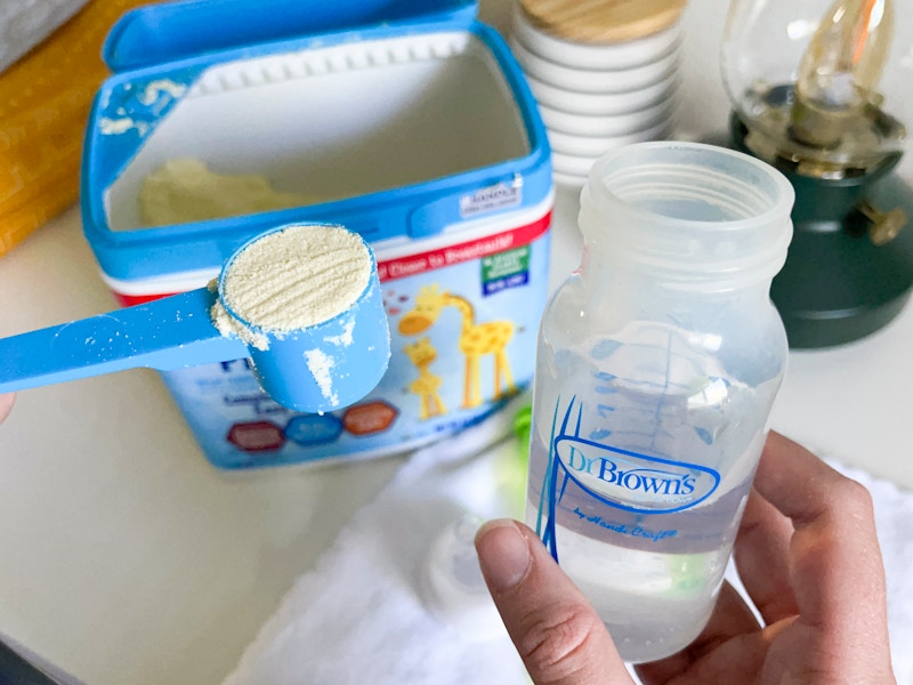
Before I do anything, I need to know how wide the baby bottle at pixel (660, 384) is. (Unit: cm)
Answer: 5.9 centimetres.
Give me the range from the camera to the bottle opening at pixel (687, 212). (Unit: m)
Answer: 0.279 metres.
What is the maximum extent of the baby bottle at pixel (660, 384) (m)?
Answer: 0.129 metres.
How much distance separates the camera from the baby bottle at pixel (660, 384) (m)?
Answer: 0.297 metres.
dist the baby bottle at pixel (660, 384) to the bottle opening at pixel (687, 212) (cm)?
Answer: 4.5 centimetres.
